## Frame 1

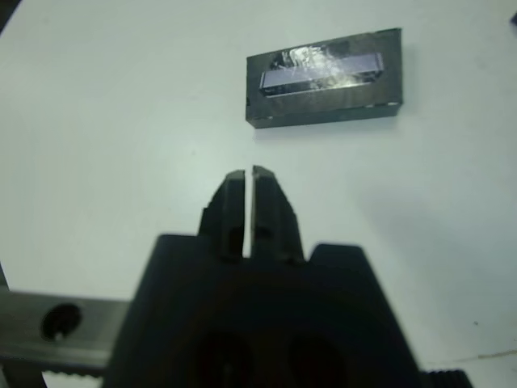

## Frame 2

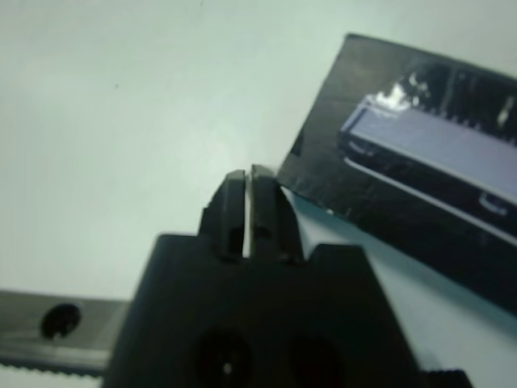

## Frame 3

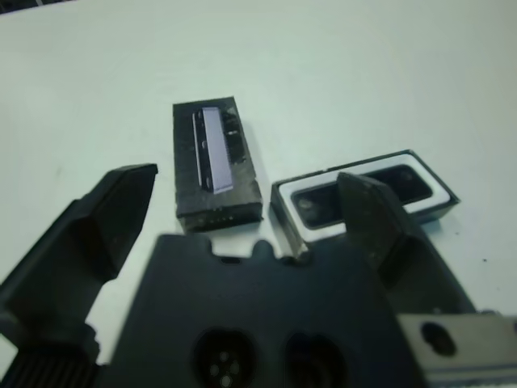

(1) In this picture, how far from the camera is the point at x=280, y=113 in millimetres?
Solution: 247
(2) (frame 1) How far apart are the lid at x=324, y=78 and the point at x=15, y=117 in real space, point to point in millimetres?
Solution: 490
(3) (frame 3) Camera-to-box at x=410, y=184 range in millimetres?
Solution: 169
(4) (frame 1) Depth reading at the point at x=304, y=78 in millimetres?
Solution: 191
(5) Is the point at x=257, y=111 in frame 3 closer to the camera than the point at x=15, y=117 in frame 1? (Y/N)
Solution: Y
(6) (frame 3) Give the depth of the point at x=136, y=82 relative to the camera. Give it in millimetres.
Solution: 282
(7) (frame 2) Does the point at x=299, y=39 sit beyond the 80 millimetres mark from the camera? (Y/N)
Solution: Y
